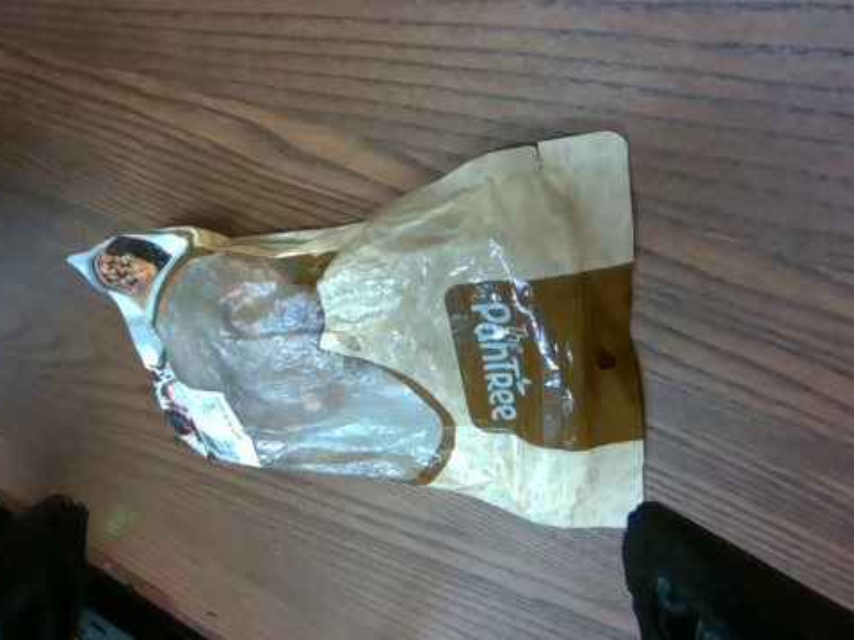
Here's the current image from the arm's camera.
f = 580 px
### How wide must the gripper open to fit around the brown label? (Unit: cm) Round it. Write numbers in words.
Six centimetres

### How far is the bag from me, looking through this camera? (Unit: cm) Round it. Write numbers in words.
Twenty-one centimetres

